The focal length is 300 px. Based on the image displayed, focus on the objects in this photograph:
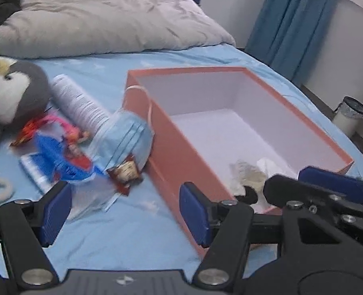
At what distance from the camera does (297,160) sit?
0.606 m

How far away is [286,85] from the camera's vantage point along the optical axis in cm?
99.3

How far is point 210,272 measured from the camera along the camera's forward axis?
0.068 m

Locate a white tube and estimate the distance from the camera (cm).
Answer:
(79, 106), 51.6 cm

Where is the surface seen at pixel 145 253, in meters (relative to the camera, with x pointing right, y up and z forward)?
(-0.045, -0.146, 0.390)

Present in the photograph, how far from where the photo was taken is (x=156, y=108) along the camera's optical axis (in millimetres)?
456

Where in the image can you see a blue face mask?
[127,139]

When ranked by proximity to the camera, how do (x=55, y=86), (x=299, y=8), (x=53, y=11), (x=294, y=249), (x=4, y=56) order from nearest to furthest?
(x=294, y=249)
(x=55, y=86)
(x=4, y=56)
(x=53, y=11)
(x=299, y=8)

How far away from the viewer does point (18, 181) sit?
1.332 feet

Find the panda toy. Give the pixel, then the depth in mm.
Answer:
(247, 193), 475 mm

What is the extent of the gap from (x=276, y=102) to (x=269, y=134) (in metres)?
0.077

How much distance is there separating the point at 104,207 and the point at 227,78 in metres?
0.412

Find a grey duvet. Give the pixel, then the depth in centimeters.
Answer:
(107, 16), 73.9 centimeters

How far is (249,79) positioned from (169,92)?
0.676ft

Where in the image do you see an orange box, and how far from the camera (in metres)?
[169, 143], 0.439 metres

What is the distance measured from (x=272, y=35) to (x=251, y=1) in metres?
0.360

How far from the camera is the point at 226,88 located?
695mm

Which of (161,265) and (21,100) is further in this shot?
(21,100)

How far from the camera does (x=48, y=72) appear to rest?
631 millimetres

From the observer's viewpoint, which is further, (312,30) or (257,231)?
(312,30)

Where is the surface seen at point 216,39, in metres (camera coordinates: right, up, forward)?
(0.143, 0.404, 1.084)

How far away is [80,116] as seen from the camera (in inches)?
20.26
